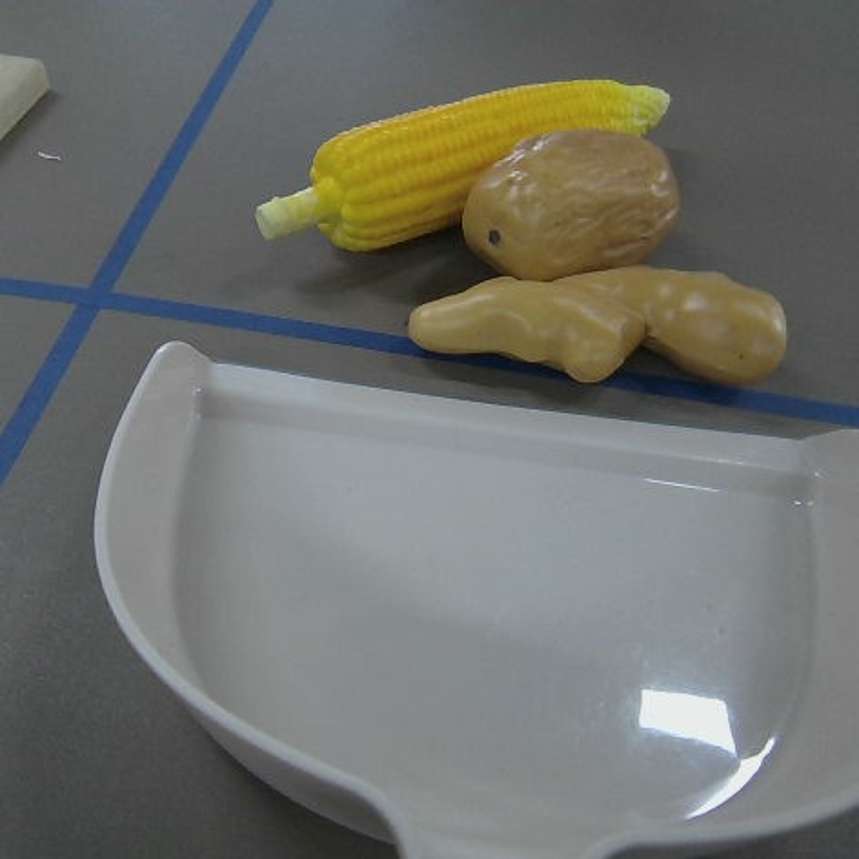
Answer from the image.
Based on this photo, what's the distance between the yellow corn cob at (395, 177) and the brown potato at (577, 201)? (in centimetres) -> Approx. 7.0 centimetres
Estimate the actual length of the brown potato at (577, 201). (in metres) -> Approx. 0.083 metres
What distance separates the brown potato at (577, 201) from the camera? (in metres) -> Approx. 0.313 metres
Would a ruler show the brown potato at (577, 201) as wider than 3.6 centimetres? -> Yes
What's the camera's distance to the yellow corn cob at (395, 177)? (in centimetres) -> Approx. 33.1 centimetres
